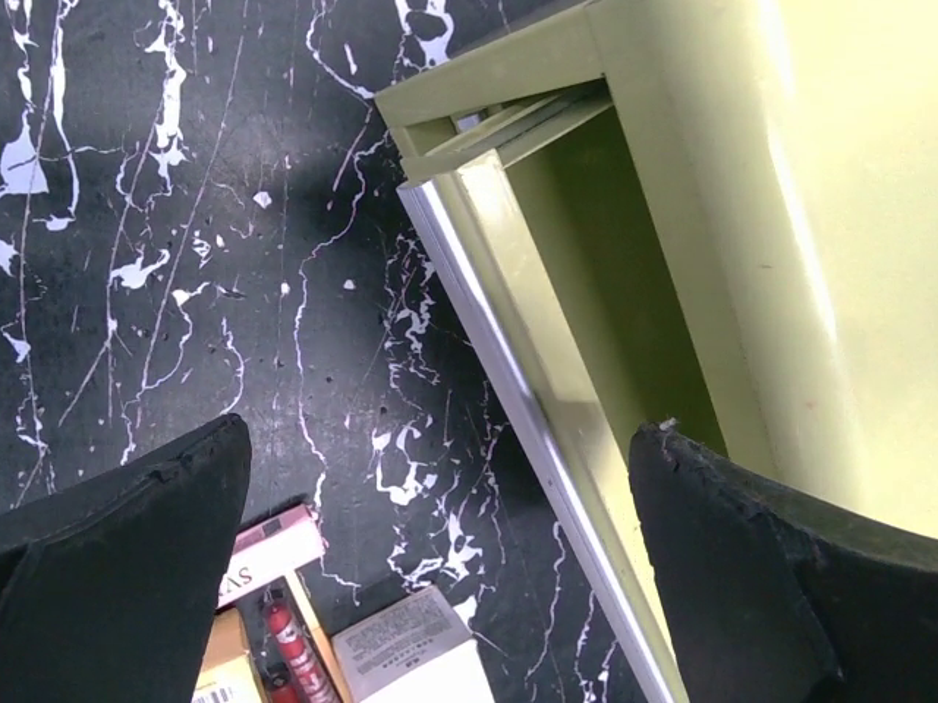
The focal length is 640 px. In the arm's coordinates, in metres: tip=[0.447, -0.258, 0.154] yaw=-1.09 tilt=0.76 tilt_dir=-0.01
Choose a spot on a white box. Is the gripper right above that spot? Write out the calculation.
White box: at (416, 659)
Going straight down, the gripper lands at: (310, 335)
Error right in the image: about 0.033 m
Error up in the image: about -0.142 m
Image right, in the arm's axes = (cos(yaw), sin(yaw)) = (cos(-1.09), sin(-1.09)) = (0.462, -0.887)
Image up, in the arm's axes = (-sin(yaw), cos(yaw)) = (0.887, 0.462)
Move = error right * image right + error up * image up = 0.033 * (0.462, -0.887) + (-0.142) * (0.887, 0.462) = (-0.111, -0.095) m
Goal = tip + move = (0.447, -0.258) + (-0.111, -0.095) = (0.336, -0.353) m
Length of the move = sqrt((-0.111)^2 + (-0.095)^2) = 0.146 m
Lined up (within 0.02 m)? 0.146 >= 0.02, so no
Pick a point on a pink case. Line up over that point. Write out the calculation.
Pink case: at (270, 545)
Going straight down, the gripper lands at: (310, 335)
Error right in the image: about -0.024 m
Error up in the image: about -0.087 m
Image right, in the arm's axes = (cos(yaw), sin(yaw)) = (cos(-1.09), sin(-1.09)) = (0.462, -0.887)
Image up, in the arm's axes = (-sin(yaw), cos(yaw)) = (0.887, 0.462)
Move = error right * image right + error up * image up = -0.024 * (0.462, -0.887) + (-0.087) * (0.887, 0.462) = (-0.088, -0.019) m
Goal = tip + move = (0.447, -0.258) + (-0.088, -0.019) = (0.359, -0.277) m
Length of the move = sqrt((-0.088)^2 + (-0.019)^2) = 0.090 m
Lined up before moving (within 0.02 m)? 0.090 >= 0.02, so no
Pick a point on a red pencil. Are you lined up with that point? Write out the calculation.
Red pencil: at (285, 645)
Going straight down, the gripper lands at: (310, 335)
Error right in the image: about -0.020 m
Error up in the image: about -0.140 m
Image right, in the arm's axes = (cos(yaw), sin(yaw)) = (cos(-1.09), sin(-1.09)) = (0.462, -0.887)
Image up, in the arm's axes = (-sin(yaw), cos(yaw)) = (0.887, 0.462)
Move = error right * image right + error up * image up = -0.020 * (0.462, -0.887) + (-0.140) * (0.887, 0.462) = (-0.133, -0.047) m
Goal = tip + move = (0.447, -0.258) + (-0.133, -0.047) = (0.314, -0.305) m
Length of the move = sqrt((-0.133)^2 + (-0.047)^2) = 0.141 m
Lined up (within 0.02 m)? 0.141 >= 0.02, so no
